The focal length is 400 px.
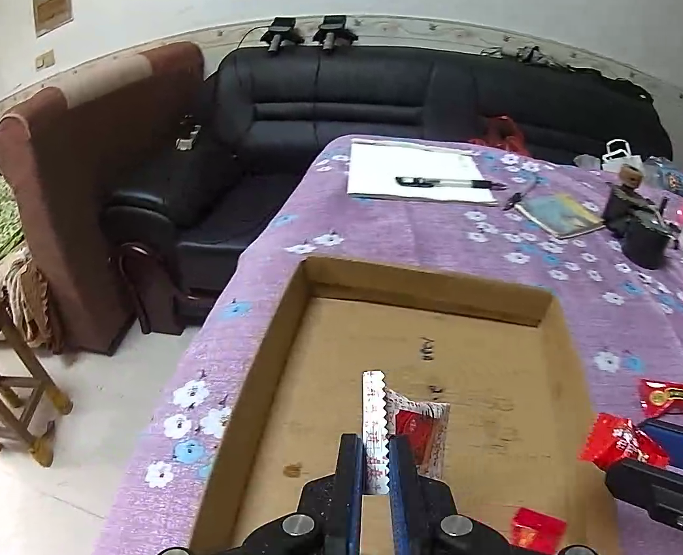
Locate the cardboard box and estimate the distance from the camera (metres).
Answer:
[273, 348], 0.258 metres

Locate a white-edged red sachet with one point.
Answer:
[414,427]

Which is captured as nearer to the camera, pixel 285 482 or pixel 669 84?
pixel 285 482

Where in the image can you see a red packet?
(538,527)

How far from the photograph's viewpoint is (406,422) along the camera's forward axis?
13.2 centimetres

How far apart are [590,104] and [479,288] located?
1429mm

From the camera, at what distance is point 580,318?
1.036ft

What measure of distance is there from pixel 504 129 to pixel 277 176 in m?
0.802

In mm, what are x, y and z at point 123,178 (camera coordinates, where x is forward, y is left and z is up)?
(1155, 711, 346)

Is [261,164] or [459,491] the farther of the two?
[261,164]

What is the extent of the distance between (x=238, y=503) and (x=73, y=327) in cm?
133.9

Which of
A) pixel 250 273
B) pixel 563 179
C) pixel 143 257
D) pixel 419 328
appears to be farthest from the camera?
pixel 143 257

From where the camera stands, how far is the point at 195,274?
1163mm

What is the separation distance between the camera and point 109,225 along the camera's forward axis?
3.736 ft

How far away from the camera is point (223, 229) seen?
115.0cm

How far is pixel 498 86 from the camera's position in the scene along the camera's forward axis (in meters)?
1.270

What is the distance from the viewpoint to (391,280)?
0.311 meters

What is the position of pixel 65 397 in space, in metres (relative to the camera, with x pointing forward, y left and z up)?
(1.087, 0.951, -0.361)

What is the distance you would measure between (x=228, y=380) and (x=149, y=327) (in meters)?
1.286

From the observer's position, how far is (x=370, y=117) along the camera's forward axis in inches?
53.54
